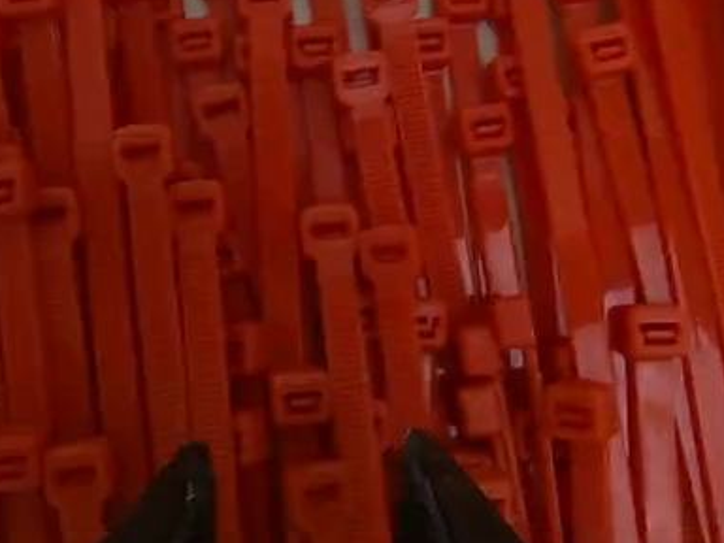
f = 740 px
The spot at pixel (640, 391) lies at roughly 120mm from the camera.
The Euclidean distance from the spot at pixel (440, 540) to the spot at pixel (279, 180) measures 62mm.
Measured from the camera, the spot at pixel (46, 91) is 111mm away.
The straight-line distance between the spot at pixel (46, 378) and the spot at pixel (46, 91) is 45mm.
Comparing the spot at pixel (313, 415) with the spot at pixel (440, 540), the object at greater depth is the spot at pixel (313, 415).
The 3D distance between the spot at pixel (640, 391) and the spot at pixel (313, 415) comes to 51mm.
